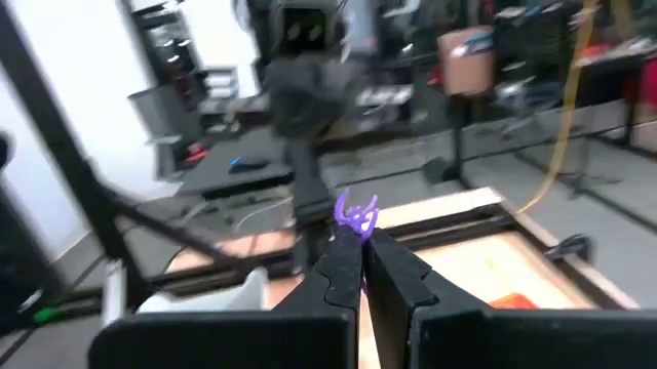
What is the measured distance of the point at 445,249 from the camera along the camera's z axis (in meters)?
0.623

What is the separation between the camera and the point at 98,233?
1.850 feet

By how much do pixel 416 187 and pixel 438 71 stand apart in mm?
905

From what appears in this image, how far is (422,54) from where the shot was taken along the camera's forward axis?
3.333 meters

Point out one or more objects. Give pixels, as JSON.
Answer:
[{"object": "purple trinket", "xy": [357, 216]}]

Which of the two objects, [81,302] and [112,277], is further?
[81,302]

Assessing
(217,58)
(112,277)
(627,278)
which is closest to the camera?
(112,277)

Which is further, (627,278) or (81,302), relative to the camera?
(627,278)

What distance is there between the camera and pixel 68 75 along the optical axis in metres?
2.639

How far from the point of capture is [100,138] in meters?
2.871

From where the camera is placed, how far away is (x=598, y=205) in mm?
2045

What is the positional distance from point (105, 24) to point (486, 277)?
144.39 inches

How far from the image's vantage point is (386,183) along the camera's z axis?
286.1cm

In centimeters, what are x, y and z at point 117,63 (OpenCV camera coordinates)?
(-200.0, -111.6, 302.8)

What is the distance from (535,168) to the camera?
2645 mm

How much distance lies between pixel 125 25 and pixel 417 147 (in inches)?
122.16

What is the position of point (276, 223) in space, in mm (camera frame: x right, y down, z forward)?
(-448, 308, 2569)

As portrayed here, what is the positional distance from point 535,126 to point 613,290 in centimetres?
331.6
